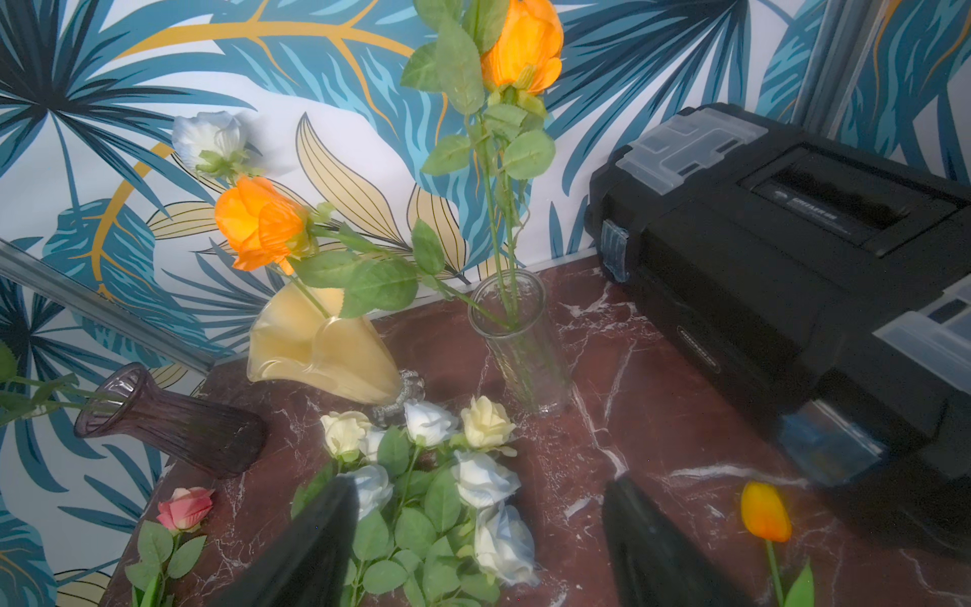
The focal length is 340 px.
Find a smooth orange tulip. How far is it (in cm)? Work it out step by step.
Pixel: (521, 61)
Edges: (495, 44), (562, 48)
Size in pixels = sqrt((562 - 495)^2 + (48 - 44)^2) = 67 px
Actual size: about 4.9 cm
Distance = focal length * actual size / size in pixels = 340 * 4.9 / 67 = 24.9 cm
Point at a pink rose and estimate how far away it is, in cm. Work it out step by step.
Pixel: (187, 509)
Edges: (173, 493), (200, 520)
Size in pixels = sqrt((200 - 173)^2 + (520 - 493)^2) = 38 px
Actual size: about 5.8 cm
Distance = focal length * actual size / size in pixels = 340 * 5.8 / 38 = 51.9 cm
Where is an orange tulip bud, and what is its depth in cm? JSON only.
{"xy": [766, 521], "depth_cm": 30.7}
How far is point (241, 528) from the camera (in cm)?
51.9
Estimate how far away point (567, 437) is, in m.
0.43
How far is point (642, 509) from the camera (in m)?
0.08
